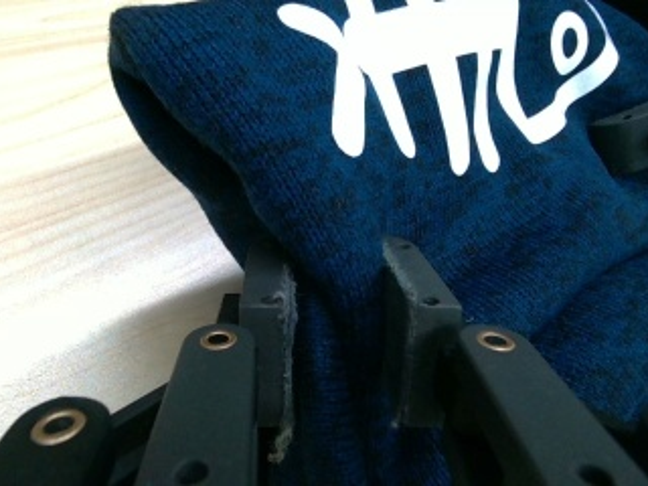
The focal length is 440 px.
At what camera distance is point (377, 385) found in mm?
90

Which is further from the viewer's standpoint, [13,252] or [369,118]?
[13,252]

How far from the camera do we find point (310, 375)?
0.285ft

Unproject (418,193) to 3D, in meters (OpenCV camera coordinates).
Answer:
(0.024, -0.013, 0.116)

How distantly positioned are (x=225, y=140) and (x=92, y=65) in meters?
0.169

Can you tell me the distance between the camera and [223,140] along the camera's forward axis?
7.9 centimetres

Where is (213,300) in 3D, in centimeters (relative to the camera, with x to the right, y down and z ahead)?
(-4.2, 2.2, 16.5)

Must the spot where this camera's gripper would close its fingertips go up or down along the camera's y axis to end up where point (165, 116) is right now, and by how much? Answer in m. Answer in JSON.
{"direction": "up", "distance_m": 0.033}

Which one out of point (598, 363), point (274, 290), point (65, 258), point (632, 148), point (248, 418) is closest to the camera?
point (248, 418)

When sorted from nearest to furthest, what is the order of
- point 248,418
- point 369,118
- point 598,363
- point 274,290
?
point 248,418 → point 274,290 → point 369,118 → point 598,363

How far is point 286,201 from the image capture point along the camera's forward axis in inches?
3.28

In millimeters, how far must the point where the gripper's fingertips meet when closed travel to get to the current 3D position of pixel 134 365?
78

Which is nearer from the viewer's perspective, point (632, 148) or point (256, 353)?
point (256, 353)

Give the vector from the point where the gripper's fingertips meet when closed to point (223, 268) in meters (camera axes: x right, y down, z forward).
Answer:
(-0.041, 0.003, 0.060)

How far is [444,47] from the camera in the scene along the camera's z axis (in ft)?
0.393

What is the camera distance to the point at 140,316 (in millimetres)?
151

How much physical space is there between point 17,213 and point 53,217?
1.2 centimetres

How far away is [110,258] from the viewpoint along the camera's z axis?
0.516ft

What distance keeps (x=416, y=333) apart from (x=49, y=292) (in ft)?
0.418

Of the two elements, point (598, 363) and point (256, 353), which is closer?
point (256, 353)

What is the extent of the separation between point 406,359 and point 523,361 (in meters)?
0.019

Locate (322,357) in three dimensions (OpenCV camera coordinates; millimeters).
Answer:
(0, 23, 88)

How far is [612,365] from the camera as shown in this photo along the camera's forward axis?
12.7 cm

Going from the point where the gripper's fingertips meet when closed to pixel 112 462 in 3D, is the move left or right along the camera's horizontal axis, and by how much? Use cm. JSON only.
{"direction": "left", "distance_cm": 3.0}

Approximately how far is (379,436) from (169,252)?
113 mm

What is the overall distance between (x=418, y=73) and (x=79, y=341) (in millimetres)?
131

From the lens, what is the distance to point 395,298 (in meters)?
0.084
